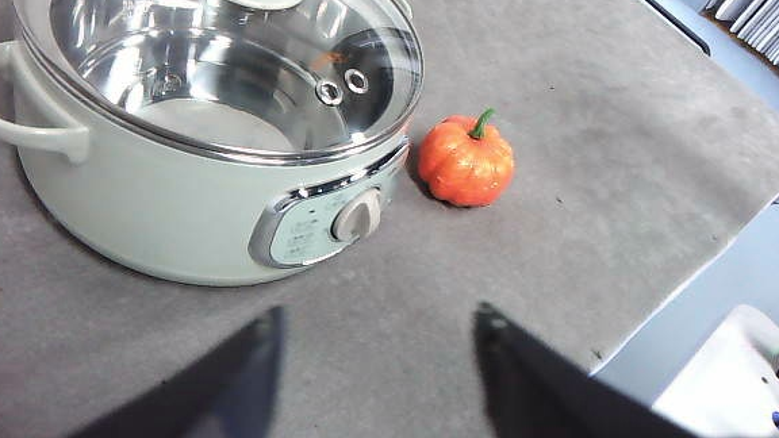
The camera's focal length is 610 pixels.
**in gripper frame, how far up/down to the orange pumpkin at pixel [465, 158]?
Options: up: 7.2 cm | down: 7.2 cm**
down: 7.2 cm

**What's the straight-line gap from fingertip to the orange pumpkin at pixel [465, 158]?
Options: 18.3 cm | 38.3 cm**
38.3 cm

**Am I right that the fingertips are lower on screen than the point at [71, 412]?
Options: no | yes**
no

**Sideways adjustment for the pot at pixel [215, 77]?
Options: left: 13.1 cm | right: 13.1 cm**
left: 13.1 cm

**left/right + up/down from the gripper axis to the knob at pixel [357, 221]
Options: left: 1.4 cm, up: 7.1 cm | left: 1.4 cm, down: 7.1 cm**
left: 1.4 cm, down: 7.1 cm

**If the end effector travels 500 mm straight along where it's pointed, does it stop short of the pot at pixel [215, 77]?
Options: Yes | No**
No

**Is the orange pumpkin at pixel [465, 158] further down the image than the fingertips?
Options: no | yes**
no

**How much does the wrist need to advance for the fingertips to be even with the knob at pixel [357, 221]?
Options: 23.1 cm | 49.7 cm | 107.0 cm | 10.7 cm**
23.1 cm

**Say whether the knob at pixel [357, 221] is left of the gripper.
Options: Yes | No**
Yes

